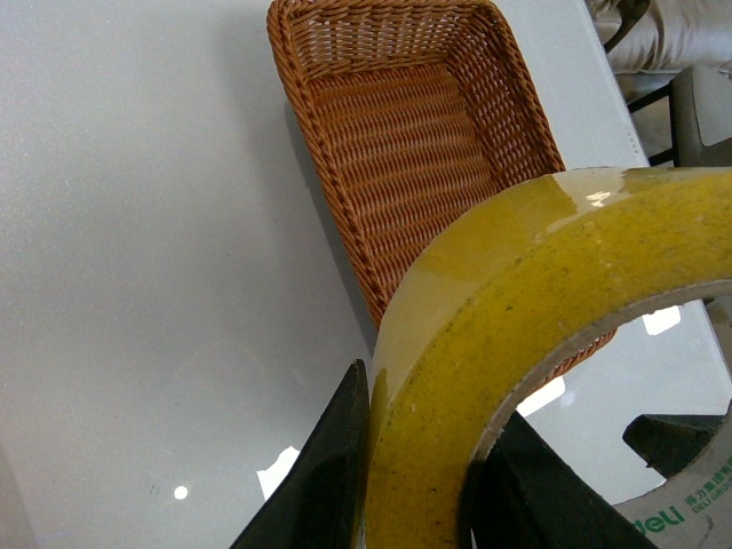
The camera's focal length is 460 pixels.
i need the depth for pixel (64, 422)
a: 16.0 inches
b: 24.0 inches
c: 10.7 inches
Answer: c: 10.7 inches
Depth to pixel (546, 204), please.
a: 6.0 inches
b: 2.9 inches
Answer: b: 2.9 inches
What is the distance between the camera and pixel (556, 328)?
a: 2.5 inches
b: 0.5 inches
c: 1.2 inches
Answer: a: 2.5 inches
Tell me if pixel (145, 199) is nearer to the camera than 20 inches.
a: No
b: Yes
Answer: b: Yes
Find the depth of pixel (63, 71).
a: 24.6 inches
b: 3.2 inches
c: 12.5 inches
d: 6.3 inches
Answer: c: 12.5 inches
